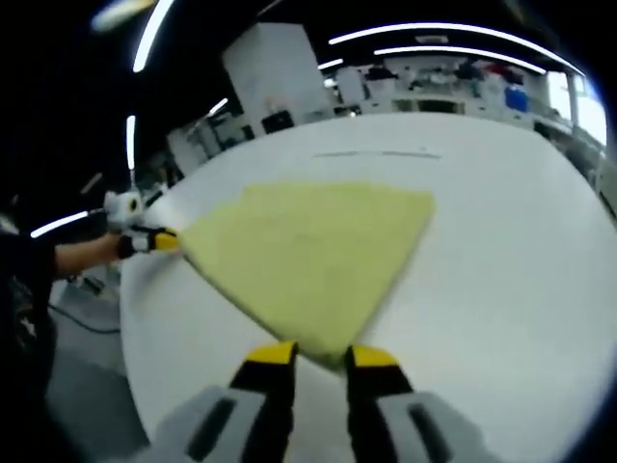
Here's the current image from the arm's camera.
What's the camera's distance to the point at <465, 238>?
Answer: 15.4 cm.
Checking: how far is the garment seen at <308, 251> from my camera right now?
Answer: 20.0 cm.
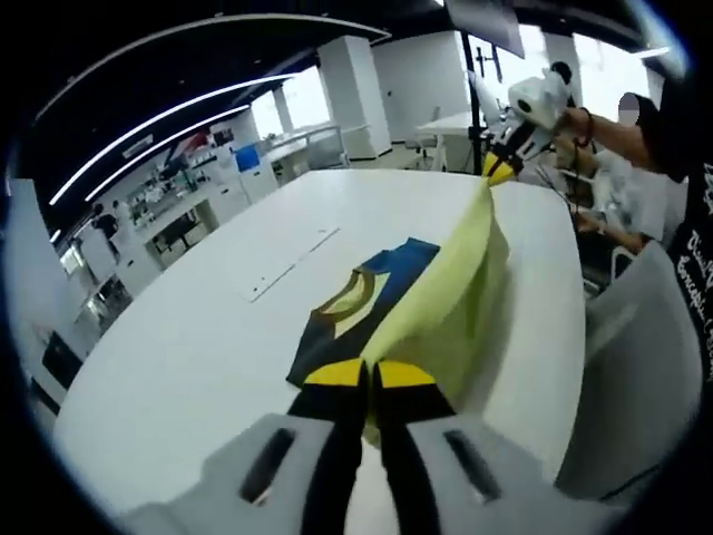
What's the camera's distance to the white table seen at <191, 336>?
Answer: 39.2 cm.
Checking: how far is the point at <381, 266> from my camera right now?
Answer: 43.8 cm.
